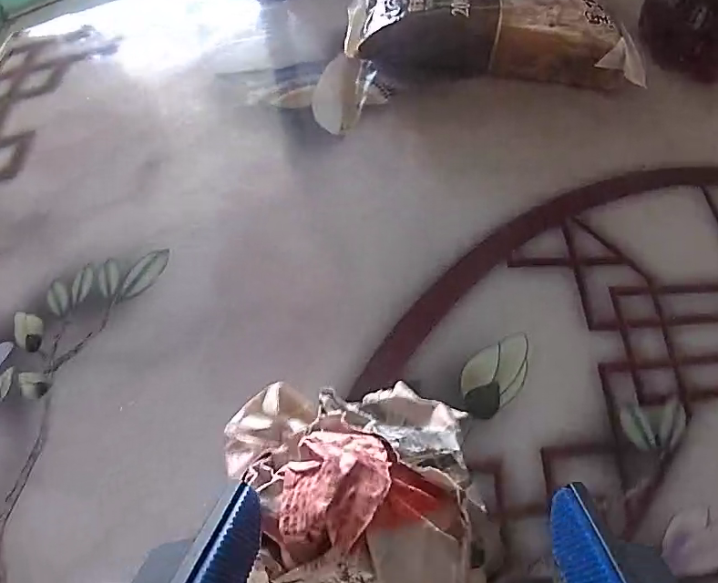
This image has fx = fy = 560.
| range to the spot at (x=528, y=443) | 0.172 metres |
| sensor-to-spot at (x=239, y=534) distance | 0.100 metres |
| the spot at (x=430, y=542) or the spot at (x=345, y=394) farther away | The spot at (x=345, y=394) |
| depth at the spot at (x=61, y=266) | 0.227 metres |
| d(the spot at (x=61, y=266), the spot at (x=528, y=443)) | 0.207 metres |
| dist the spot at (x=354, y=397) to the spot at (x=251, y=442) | 0.047 metres |
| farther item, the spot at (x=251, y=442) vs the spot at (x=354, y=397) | The spot at (x=354, y=397) |
